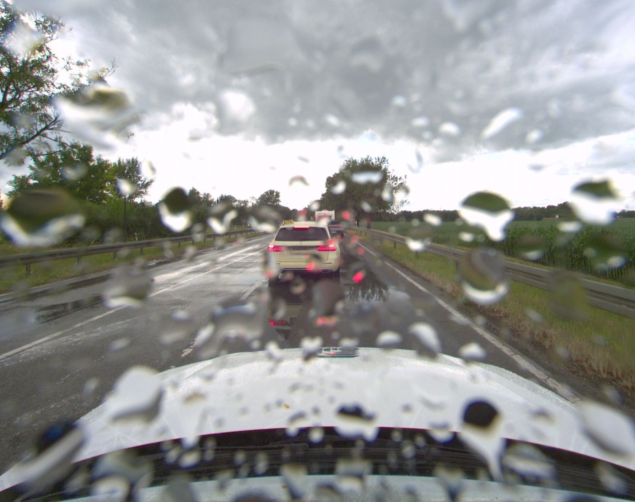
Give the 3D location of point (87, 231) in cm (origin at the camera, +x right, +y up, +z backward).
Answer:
(-2192, 193, -3355)

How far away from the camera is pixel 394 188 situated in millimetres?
47538

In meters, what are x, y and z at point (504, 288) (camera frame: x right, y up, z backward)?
(3.86, -0.74, -7.09)

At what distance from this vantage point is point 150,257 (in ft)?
49.2

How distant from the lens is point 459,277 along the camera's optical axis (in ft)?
26.0

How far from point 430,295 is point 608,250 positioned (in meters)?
11.2

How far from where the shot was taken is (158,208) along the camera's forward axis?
4567 centimetres

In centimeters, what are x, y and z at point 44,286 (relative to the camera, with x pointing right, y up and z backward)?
(-696, -87, -914)

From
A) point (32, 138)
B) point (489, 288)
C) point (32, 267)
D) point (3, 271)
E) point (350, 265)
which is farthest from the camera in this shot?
point (32, 138)

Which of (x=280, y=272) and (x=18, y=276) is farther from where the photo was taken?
(x=18, y=276)

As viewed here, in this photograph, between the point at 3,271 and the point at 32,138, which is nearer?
the point at 3,271

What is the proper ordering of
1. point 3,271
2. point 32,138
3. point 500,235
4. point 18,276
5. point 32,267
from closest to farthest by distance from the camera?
point 18,276 → point 3,271 → point 32,267 → point 32,138 → point 500,235

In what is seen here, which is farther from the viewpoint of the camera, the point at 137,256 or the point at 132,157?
the point at 132,157

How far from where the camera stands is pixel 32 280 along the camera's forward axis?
9526mm

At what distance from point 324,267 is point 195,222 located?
4759cm

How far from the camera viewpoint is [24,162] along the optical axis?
14888mm

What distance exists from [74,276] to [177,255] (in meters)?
7.07

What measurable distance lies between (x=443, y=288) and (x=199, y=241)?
813 inches

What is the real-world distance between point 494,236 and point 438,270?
51.6ft

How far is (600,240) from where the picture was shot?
13453mm

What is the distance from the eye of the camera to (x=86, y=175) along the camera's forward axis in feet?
103

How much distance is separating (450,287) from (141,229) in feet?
135

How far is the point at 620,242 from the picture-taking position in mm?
12403
